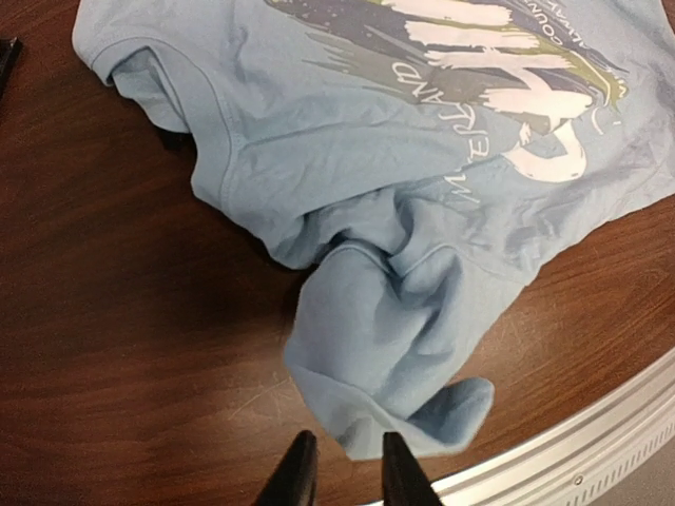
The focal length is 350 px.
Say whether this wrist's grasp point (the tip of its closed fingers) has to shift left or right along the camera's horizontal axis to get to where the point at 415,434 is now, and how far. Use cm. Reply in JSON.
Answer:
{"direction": "right", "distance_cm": 3.0}

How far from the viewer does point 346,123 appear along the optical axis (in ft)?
0.558

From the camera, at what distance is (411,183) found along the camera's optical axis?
0.578ft

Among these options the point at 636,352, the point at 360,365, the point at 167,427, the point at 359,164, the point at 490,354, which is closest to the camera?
the point at 360,365

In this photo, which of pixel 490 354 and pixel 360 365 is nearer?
pixel 360 365

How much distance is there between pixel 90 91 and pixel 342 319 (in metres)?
0.217

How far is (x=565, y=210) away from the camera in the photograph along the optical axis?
0.214 meters

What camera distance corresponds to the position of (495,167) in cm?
20.4

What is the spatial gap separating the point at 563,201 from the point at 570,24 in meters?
0.178

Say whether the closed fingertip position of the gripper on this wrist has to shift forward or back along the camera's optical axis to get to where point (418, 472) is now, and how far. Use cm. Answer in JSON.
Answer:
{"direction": "back", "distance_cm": 2.4}

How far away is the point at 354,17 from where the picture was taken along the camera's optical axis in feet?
0.635

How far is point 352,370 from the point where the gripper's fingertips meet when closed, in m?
0.052

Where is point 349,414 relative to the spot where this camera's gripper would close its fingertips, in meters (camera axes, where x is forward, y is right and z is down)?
(0.049, 0.000, 0.012)

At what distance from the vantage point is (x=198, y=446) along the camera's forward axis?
0.191 metres

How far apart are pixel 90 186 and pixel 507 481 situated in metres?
0.366

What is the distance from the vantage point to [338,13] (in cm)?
19.1

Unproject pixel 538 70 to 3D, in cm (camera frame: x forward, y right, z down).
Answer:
(19.9, 13.5, -13.6)

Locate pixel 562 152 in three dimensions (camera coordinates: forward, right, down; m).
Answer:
(0.219, 0.159, -0.082)

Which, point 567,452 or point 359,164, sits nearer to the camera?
point 359,164

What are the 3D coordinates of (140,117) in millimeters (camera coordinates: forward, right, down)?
(180, -126, -90)

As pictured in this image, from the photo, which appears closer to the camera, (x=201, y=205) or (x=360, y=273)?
(x=360, y=273)

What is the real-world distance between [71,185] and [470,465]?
335mm

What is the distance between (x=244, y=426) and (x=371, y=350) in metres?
0.108

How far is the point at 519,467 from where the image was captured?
228 mm

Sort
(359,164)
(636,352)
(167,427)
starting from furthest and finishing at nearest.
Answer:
1. (636,352)
2. (167,427)
3. (359,164)

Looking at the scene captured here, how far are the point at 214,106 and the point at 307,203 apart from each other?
7.2cm

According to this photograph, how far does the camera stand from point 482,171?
197 millimetres
